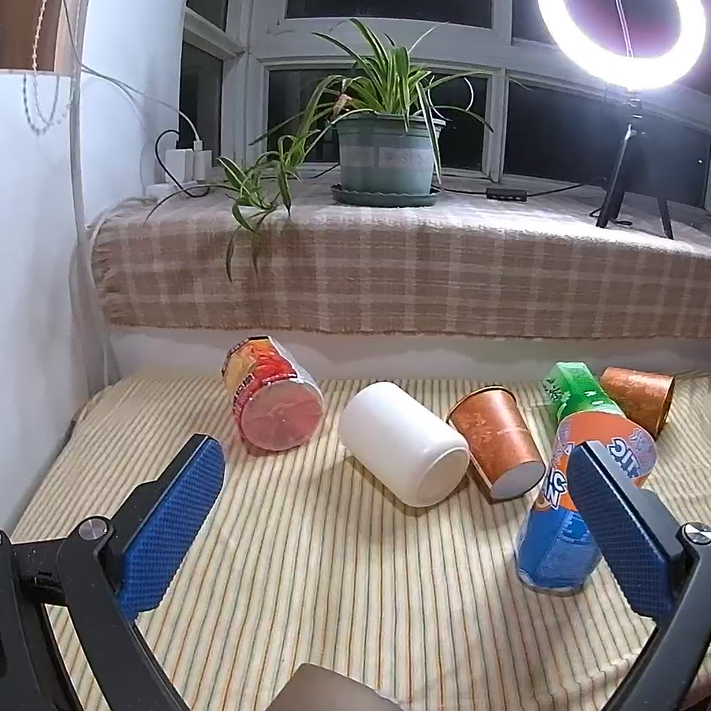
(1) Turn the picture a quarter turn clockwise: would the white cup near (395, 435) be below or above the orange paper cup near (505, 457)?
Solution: above
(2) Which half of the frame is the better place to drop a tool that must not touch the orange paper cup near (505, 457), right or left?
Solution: left
